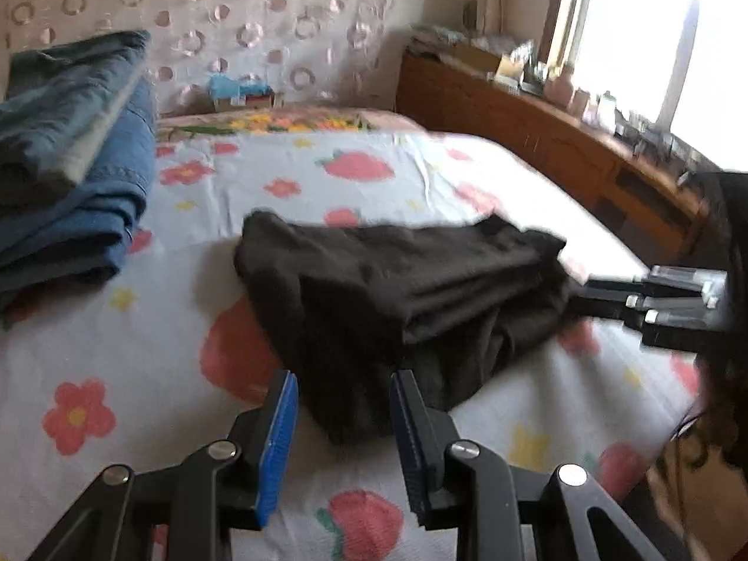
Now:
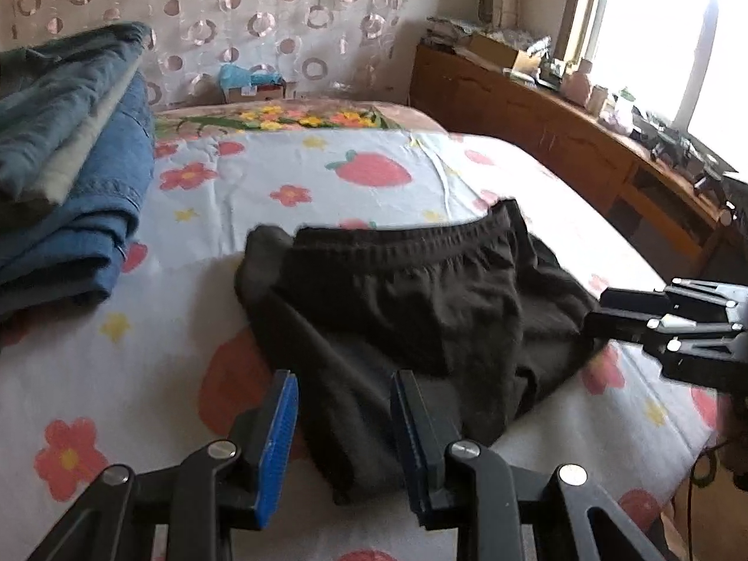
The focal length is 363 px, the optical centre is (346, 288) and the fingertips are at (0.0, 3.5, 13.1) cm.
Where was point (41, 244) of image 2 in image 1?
[56, 222]
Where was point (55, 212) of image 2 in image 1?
[71, 194]
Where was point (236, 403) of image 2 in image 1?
[236, 361]
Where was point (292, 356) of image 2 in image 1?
[289, 323]
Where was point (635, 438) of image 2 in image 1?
[613, 398]
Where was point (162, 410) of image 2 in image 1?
[168, 371]
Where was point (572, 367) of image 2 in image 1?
[548, 332]
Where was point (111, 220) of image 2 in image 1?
[122, 202]
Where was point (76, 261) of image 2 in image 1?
[88, 238]
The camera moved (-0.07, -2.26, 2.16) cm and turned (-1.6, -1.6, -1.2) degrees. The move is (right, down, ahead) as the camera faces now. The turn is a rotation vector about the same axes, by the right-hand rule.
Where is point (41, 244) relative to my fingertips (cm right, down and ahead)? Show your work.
Same point in image 1: (56, 222)
Lens distortion: too large to triangulate
Estimated depth ≈ 13.5 cm
Right of the camera ≈ -15.5 cm
Down from the camera ≈ -2.3 cm
From the fingertips = (right, down, depth) - fingertips = (-15.5, -2.3, 13.5) - (0.0, 3.5, 13.1) = (-15.5, -5.8, 0.4) cm
If I closed now, would that point be between the fingertips? no
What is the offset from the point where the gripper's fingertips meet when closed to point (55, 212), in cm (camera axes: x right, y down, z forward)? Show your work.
Same point in image 1: (71, 194)
Lens distortion: too large to triangulate
Estimated depth ≈ 13.6 cm
Right of the camera ≈ -14.6 cm
Down from the camera ≈ -3.8 cm
From the fingertips = (right, down, depth) - fingertips = (-14.6, -3.8, 13.6) - (0.0, 3.5, 13.1) = (-14.6, -7.3, 0.5) cm
If I closed now, would that point be between the fingertips? no
